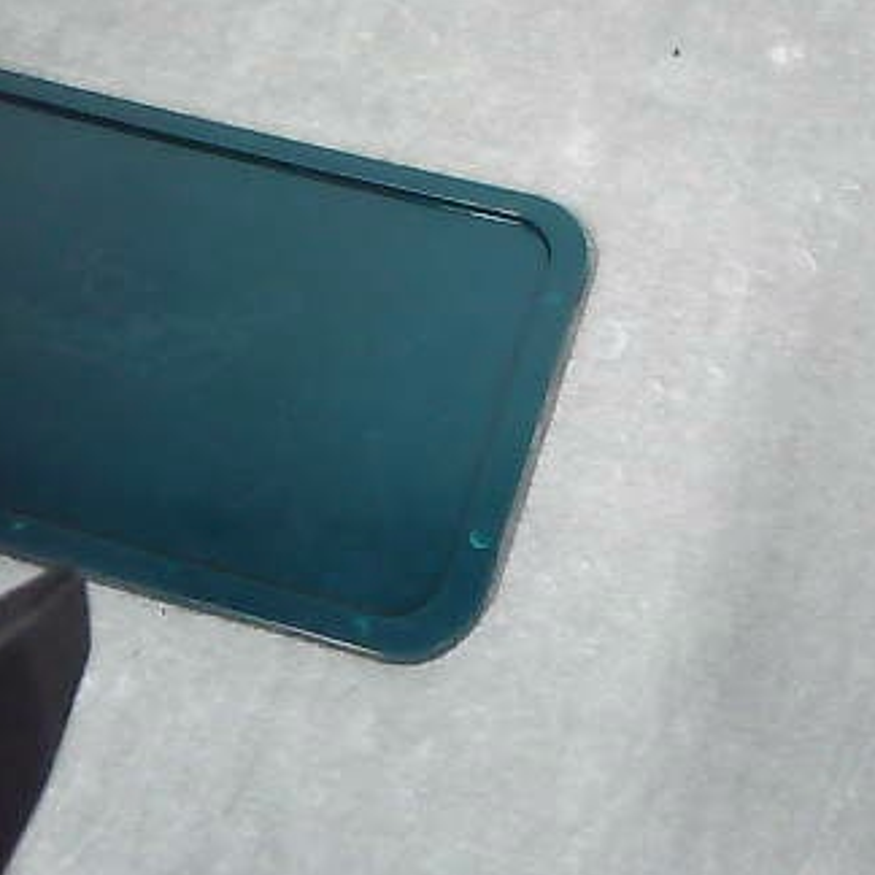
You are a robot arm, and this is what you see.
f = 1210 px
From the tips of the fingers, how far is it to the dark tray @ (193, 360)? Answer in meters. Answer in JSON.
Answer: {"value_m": 0.294}
